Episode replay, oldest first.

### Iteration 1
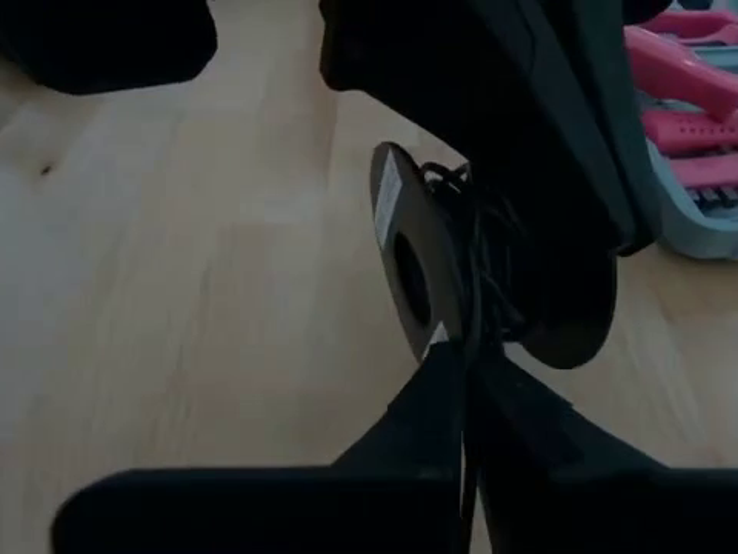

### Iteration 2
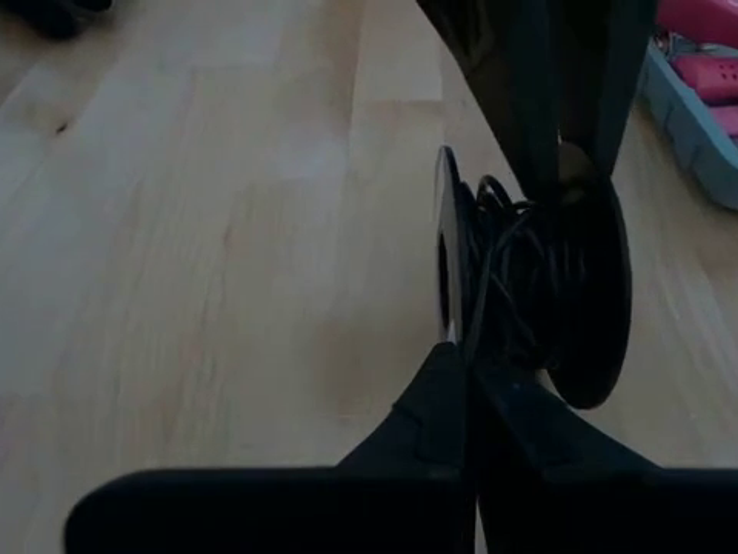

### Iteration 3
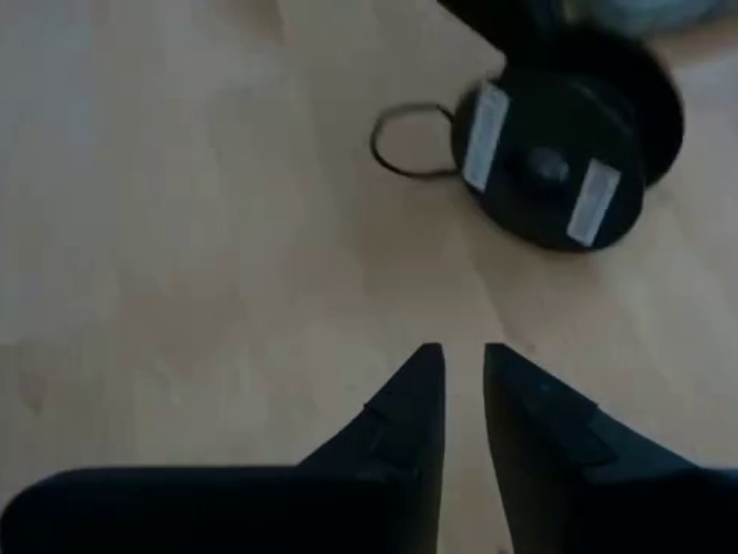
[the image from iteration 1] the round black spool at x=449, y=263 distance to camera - 11 cm.
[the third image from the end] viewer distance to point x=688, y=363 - 16 cm.
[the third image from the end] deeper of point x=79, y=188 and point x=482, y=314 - Point x=79, y=188.
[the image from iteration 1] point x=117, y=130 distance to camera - 27 cm.
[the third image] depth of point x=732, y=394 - 16 cm.
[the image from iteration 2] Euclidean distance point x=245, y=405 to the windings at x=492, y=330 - 8 cm.
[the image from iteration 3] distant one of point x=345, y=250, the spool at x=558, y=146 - Point x=345, y=250.
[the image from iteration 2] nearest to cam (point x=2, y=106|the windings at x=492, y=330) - The windings at x=492, y=330.
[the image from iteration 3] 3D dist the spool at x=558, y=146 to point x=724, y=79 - 13 cm.
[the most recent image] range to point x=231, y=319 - 18 cm.
